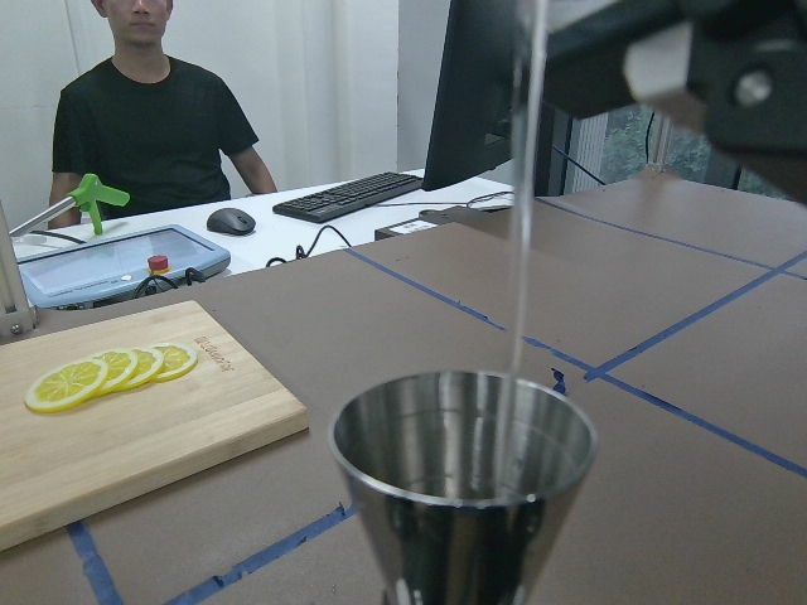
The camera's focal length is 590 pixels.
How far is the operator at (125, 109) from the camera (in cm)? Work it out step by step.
Physical size: about 48.6 cm
Opposite edges: (57, 109), (241, 109)
Size in pixels = 241 - 57 = 184 px
Distance from the camera = focal length * physical size / size in pixels = 590 * 48.6 / 184 = 155.8 cm
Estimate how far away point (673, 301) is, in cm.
65.7
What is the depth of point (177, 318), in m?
0.561
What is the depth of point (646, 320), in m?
0.612
